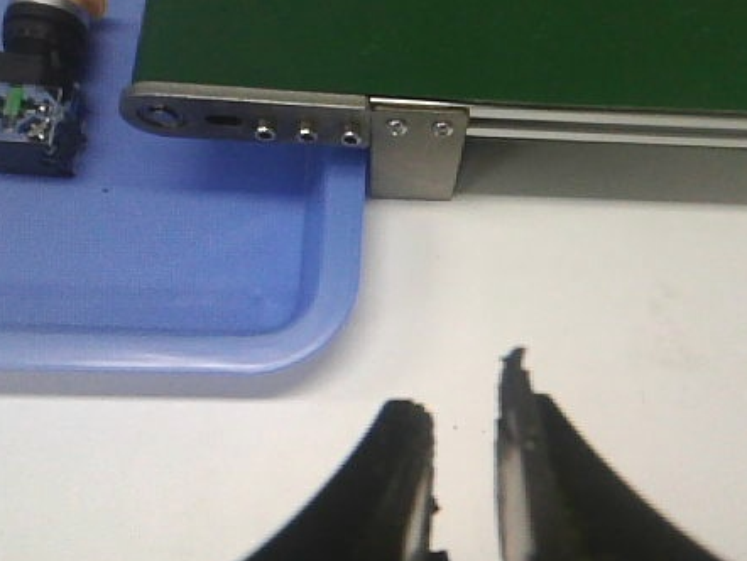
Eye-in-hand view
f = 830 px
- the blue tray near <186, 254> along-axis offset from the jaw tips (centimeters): 19.3
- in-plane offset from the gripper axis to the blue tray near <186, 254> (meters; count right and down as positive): [-0.100, 0.033]
